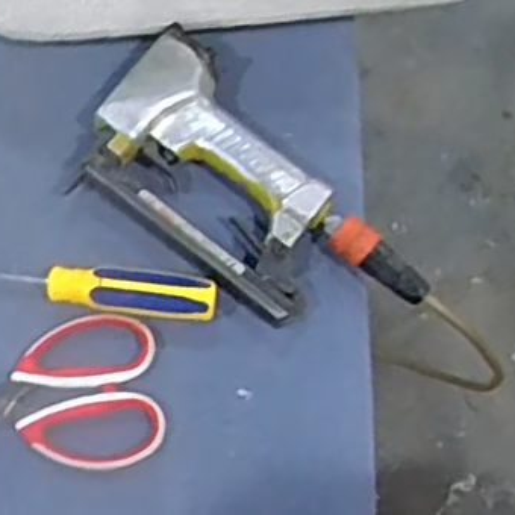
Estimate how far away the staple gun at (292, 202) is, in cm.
63.7
